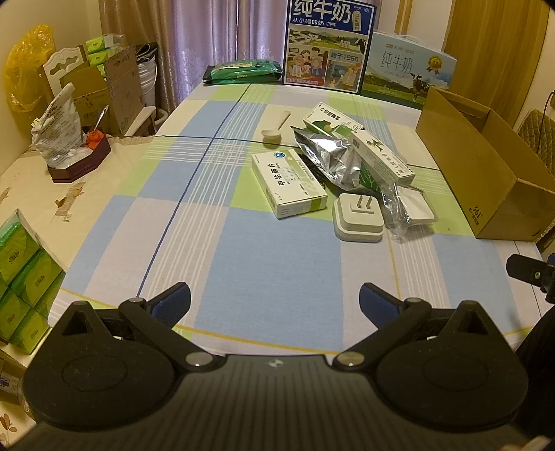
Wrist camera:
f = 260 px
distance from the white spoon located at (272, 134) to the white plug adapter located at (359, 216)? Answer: Roughly 229 mm in a straight line.
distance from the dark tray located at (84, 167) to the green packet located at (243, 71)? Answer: Roughly 695 mm in a straight line.
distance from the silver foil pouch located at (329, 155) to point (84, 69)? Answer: Roughly 1139 mm in a straight line.
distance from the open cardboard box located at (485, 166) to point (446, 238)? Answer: Roughly 140 mm in a straight line.
